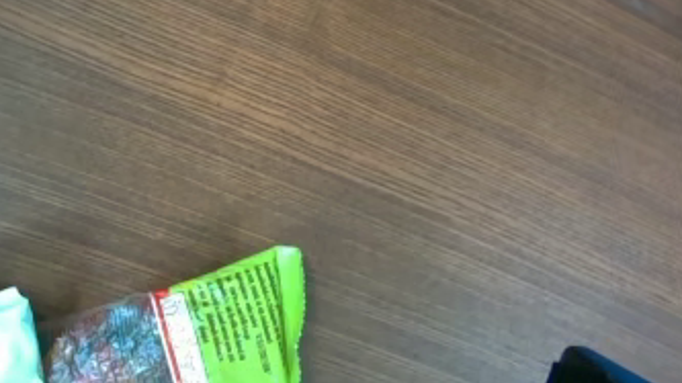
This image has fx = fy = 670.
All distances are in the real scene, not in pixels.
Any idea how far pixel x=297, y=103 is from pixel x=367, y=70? ~4.3 cm
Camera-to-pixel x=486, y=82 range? ~38.8 cm
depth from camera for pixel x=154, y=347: ~30.2 cm
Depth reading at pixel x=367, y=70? ~36.3 cm
